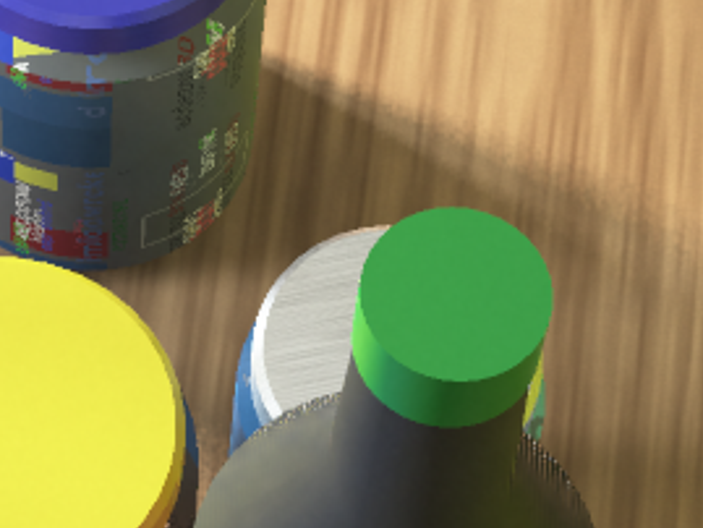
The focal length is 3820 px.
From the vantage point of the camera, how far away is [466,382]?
58.2cm

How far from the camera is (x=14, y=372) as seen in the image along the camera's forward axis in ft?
2.550

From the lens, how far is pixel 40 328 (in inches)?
30.80

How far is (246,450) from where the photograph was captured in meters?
0.691
